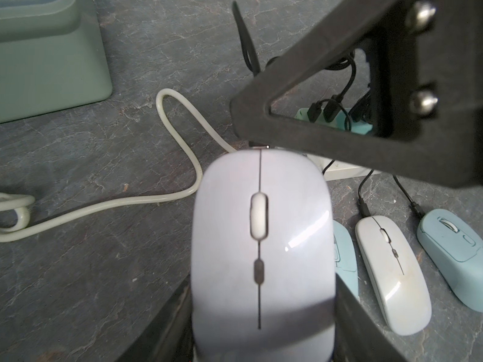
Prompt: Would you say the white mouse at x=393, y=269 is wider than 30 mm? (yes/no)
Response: Yes.

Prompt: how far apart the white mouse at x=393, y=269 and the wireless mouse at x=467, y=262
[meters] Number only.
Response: 0.084

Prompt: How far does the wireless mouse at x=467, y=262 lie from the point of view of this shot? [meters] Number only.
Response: 0.217

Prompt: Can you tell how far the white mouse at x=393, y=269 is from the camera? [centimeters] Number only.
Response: 20.9

